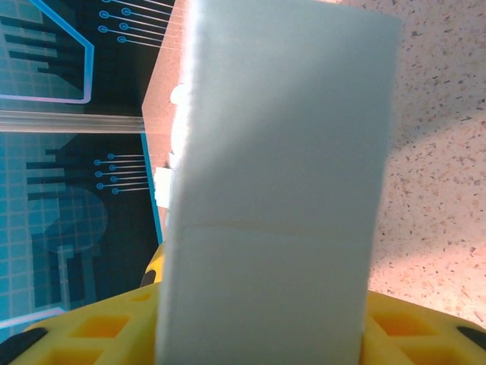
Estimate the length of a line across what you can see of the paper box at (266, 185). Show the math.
Real size ≈ 4.0 cm
Edges: (174, 175), (379, 198)
Size in pixels = sqrt((379 - 174)^2 + (198 - 175)^2) = 206 px
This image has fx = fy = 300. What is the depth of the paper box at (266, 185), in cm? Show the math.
Depth = focal length * real size / size in pixels = 300 * 4.0 / 206 = 5.8 cm
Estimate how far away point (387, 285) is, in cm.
22.7
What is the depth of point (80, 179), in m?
0.824
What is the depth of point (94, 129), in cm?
87.9
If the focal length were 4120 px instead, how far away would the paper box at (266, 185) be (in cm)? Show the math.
Depth = focal length * real size / size in pixels = 4120 * 4.0 / 206 = 80.0 cm
